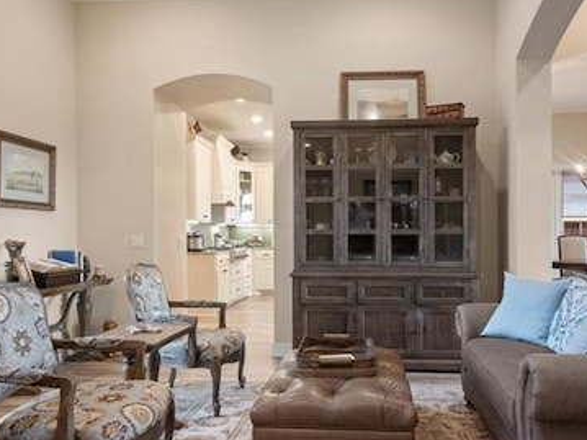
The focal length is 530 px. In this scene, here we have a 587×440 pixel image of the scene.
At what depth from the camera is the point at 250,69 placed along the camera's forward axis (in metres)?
5.14

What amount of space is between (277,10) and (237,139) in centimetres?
539

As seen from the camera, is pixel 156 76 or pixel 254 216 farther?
pixel 254 216

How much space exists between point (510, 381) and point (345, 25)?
12.2 ft

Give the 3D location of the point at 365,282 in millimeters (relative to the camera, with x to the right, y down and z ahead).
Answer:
(606, 523, 4384)

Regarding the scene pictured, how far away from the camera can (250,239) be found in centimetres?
1087

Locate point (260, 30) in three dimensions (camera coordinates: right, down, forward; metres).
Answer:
(-0.30, -1.77, 5.15)

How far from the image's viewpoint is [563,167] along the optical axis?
8.54 meters

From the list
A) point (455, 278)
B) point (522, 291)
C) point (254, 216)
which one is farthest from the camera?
point (254, 216)

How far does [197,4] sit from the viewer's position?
523cm

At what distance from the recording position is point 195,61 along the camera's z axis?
5208 millimetres

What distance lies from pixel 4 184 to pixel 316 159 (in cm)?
247

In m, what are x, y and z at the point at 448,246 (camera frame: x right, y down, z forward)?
(1.31, 0.22, 4.40)

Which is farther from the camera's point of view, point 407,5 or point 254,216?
point 254,216

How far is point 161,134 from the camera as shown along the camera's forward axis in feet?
18.0

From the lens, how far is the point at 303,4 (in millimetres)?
5105

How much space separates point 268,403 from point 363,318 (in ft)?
7.00

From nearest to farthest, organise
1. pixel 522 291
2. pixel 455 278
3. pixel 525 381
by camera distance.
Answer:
pixel 525 381, pixel 522 291, pixel 455 278

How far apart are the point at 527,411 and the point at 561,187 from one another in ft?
25.3

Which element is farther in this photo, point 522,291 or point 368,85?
point 368,85

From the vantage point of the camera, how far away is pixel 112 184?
530 cm

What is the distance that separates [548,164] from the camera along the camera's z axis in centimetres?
413

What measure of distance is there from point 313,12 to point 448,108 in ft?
5.16
